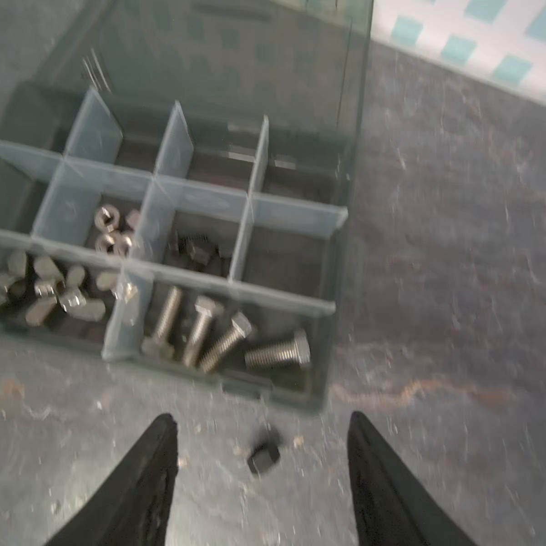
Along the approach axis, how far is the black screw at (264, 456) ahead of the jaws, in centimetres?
7.1
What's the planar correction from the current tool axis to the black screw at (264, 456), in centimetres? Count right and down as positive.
0.3, 12.1
